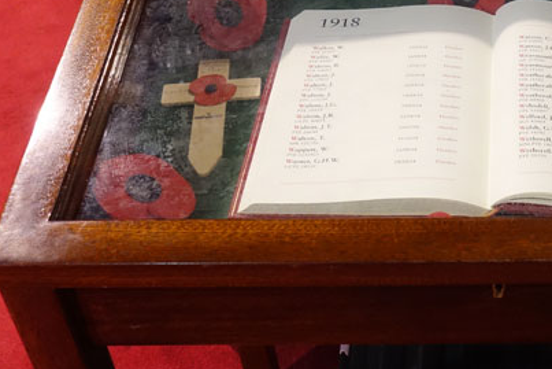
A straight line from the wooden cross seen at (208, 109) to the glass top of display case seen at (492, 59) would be 0.3 meters long.
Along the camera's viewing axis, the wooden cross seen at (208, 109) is 1.3 meters out.
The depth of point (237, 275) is 1.1 meters.
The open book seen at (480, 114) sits 1.3 meters from the camera.
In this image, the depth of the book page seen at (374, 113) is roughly 1.3 meters.
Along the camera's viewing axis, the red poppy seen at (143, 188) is 1.2 meters out.
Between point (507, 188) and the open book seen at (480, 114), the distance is 0.1 meters.
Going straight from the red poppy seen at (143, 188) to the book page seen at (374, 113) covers 0.2 meters.
